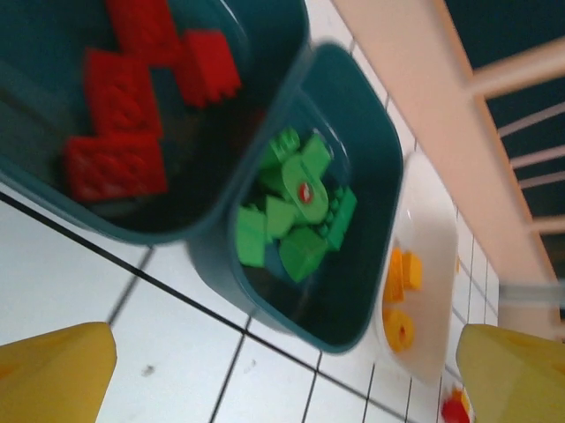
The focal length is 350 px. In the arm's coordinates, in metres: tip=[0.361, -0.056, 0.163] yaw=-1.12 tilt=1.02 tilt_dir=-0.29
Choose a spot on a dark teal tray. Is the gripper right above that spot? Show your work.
Dark teal tray: pixel (375, 142)
Where the gripper would land: (84, 313)
Error right in the image ≈ 0.251 m
Error up in the image ≈ 0.170 m
Image right, in the arm's axes = (cos(yaw), sin(yaw)) = (cos(-1.12), sin(-1.12)) = (0.436, -0.900)
Image up, in the arm's axes = (-sin(yaw), cos(yaw)) = (0.900, 0.436)
Move = error right × image right + error up × image up = 0.251 × (0.436, -0.900) + 0.170 × (0.900, 0.436) = (0.262, -0.152) m
Goal = tip + move = (0.361, -0.056) + (0.262, -0.152) = (0.623, -0.208) m
Distance to move = √(0.262² + (-0.152)²) = 0.303 m
Lined up (within 0.02 m)? 0.303 ≥ 0.02, so no
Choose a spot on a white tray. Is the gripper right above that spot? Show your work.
White tray: pixel (437, 256)
Where the gripper would land: (84, 313)
Error right in the image ≈ 0.407 m
Error up in the image ≈ 0.060 m
Image right, in the arm's axes = (cos(yaw), sin(yaw)) = (cos(-1.12), sin(-1.12)) = (0.436, -0.900)
Image up, in the arm's axes = (-sin(yaw), cos(yaw)) = (0.900, 0.436)
Move = error right × image right + error up × image up = 0.407 × (0.436, -0.900) + 0.060 × (0.900, 0.436) = (0.231, -0.340) m
Goal = tip + move = (0.361, -0.056) + (0.231, -0.340) = (0.592, -0.396) m
Distance to move = √(0.231² + (-0.340)²) = 0.411 m
Lined up (within 0.02 m)? 0.411 ≥ 0.02, so no
